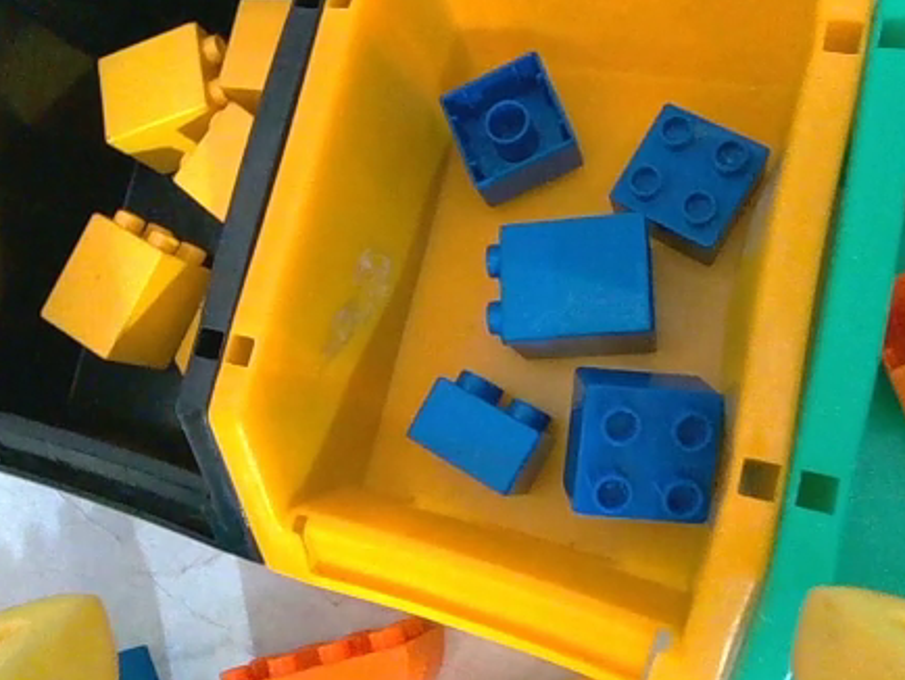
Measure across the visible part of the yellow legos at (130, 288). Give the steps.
Physical size ≈ 4.0 cm
Opposite edges: (97, 356), (155, 240)
Size in the image = √((155 - 97)² + (356 - 240)²) = 130 px
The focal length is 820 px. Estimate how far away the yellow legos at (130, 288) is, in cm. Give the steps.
Distance from the camera = focal length × physical size / size in the image = 820 × 4.0 / 130 = 25.2 cm
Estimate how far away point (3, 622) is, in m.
0.082
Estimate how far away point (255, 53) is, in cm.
25.7
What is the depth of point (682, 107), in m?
0.243
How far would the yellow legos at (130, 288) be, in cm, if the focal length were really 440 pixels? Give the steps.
Distance from the camera = focal length × physical size / size in the image = 440 × 4.0 / 130 = 13.5 cm
